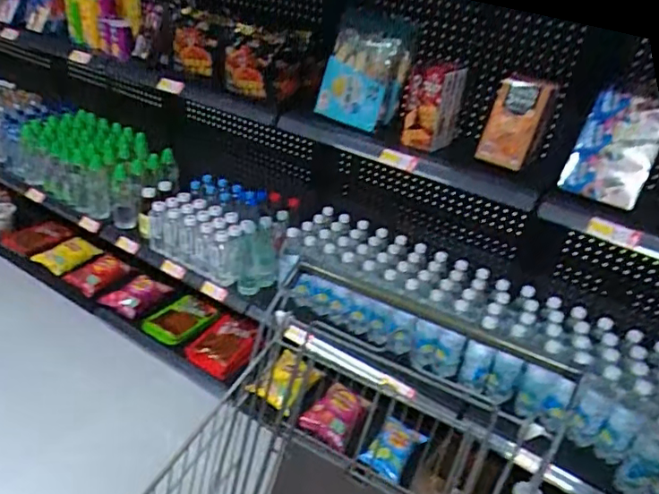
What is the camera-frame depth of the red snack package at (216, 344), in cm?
173.8
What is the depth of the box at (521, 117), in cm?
120.6
